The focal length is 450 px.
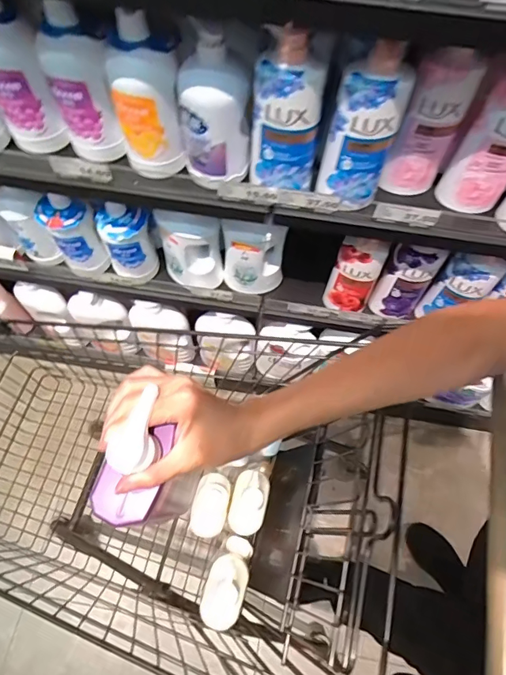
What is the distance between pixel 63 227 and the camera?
849mm

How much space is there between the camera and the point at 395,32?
440mm

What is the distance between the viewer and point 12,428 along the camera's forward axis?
2.761 feet

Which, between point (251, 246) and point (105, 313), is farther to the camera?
point (105, 313)

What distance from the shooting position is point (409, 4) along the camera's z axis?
1.346ft

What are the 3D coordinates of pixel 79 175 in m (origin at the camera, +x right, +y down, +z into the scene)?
(-0.270, -0.251, 0.693)

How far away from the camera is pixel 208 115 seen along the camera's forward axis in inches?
22.73

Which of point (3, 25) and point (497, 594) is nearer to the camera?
point (497, 594)

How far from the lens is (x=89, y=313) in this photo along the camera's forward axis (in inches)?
43.54

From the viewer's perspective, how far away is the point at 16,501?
83.0 cm

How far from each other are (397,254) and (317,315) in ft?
0.737

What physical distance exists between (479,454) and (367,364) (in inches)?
45.38

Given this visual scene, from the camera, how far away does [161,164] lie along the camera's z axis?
2.247 ft

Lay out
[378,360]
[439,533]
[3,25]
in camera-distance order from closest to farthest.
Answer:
[378,360] → [3,25] → [439,533]

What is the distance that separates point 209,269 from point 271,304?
0.154 metres

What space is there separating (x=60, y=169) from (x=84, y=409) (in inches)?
18.30

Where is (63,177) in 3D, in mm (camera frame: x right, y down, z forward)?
(-301, -253, 707)

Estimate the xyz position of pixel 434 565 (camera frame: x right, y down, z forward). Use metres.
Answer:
(0.478, 0.597, 1.172)

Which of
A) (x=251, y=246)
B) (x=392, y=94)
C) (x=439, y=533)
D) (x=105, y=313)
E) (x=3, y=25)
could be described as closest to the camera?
(x=392, y=94)

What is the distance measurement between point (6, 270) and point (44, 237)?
0.490 ft

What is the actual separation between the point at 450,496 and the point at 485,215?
0.890m

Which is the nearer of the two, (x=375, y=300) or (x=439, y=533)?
(x=375, y=300)

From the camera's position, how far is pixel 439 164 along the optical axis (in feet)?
2.180
